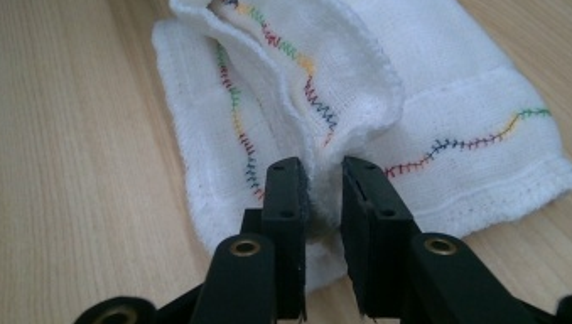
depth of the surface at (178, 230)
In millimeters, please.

Around 140 millimeters.

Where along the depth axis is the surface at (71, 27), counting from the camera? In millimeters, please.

Around 192 millimeters.

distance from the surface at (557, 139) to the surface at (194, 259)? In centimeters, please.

Around 14.4 centimeters.

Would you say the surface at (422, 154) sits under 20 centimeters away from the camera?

Yes.

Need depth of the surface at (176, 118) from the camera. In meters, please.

Around 0.154 meters.

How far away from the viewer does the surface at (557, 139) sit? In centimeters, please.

Around 13.7 centimeters.

